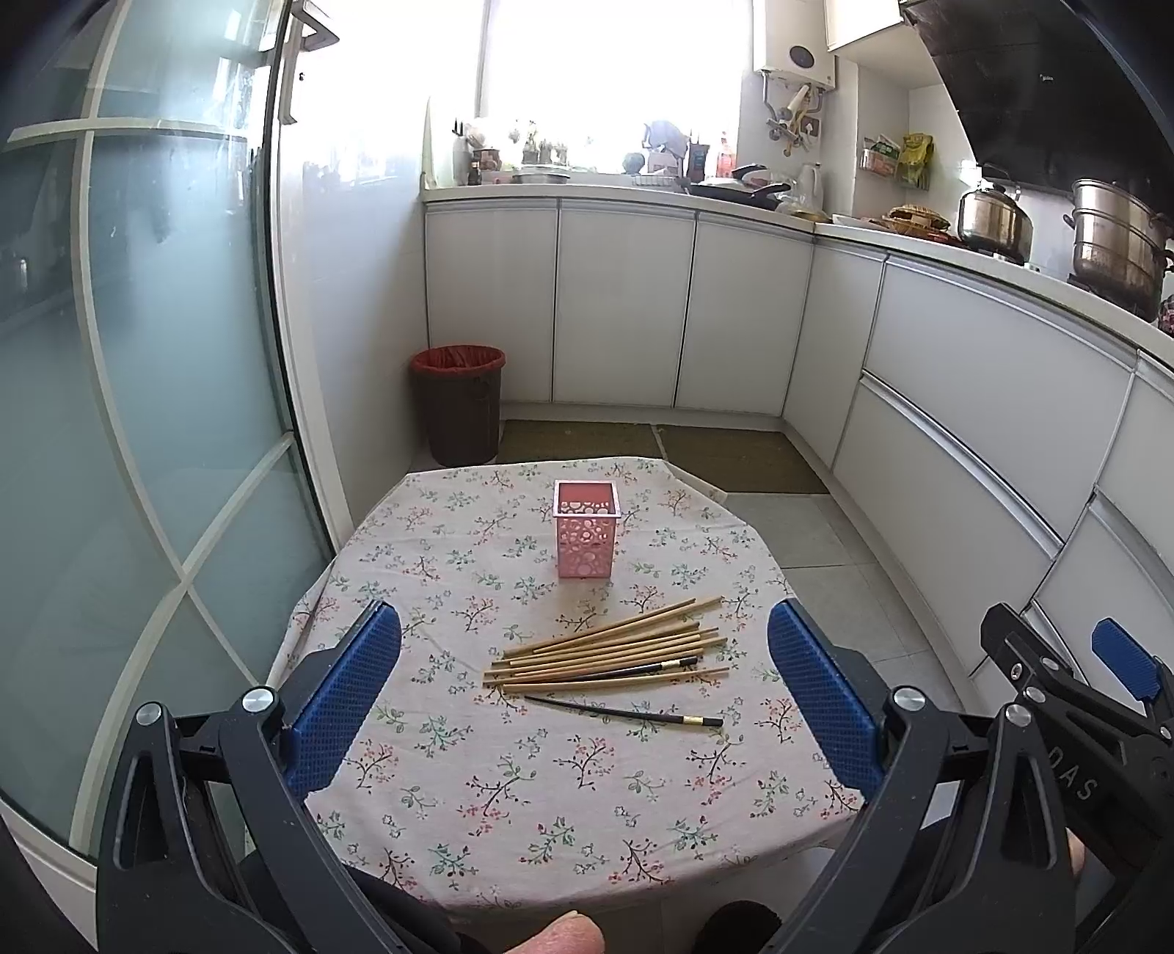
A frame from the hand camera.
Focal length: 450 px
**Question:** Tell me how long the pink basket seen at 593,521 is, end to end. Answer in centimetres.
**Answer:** It measures roughly 12.0 cm.

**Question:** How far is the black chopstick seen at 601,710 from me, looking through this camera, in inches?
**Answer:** I'd say 15.7 in.

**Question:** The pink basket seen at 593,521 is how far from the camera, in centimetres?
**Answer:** Maybe 51.3 cm.

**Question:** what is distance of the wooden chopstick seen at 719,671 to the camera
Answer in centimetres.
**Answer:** The camera is 44.5 cm from the wooden chopstick seen at 719,671.

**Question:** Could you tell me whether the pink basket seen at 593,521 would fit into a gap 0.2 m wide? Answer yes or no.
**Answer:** Yes.

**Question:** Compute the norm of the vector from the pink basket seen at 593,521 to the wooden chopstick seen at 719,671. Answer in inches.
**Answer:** 8.7 in or so.

